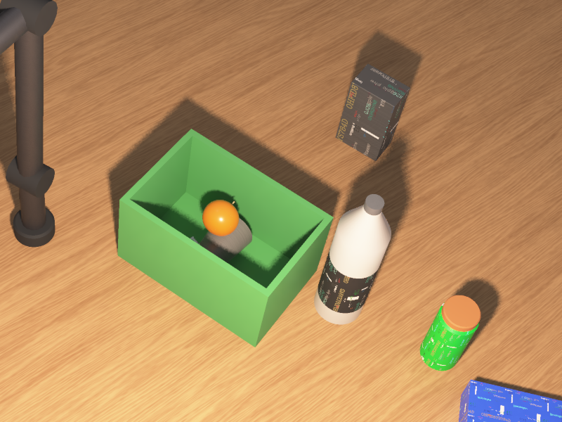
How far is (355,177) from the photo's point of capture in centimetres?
208.9

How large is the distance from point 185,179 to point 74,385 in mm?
434

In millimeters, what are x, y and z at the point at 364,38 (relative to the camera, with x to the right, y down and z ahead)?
(182, -374, 2316)

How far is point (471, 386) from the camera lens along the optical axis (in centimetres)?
178.7

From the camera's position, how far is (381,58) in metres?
2.288

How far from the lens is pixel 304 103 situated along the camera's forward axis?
2.181m

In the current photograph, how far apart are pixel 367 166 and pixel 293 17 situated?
42.0 cm

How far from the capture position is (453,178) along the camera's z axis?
212.2 centimetres

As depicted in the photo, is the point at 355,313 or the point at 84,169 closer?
the point at 355,313

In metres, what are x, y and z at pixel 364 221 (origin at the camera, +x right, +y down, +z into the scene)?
(0.131, 0.016, 1.681)

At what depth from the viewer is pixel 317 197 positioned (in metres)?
2.046

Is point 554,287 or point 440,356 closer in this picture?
point 440,356

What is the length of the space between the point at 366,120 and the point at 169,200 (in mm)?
412

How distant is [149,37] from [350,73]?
1.400 feet

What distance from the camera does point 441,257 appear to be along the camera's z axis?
2.007 meters

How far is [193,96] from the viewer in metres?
2.149

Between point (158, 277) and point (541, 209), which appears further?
point (541, 209)
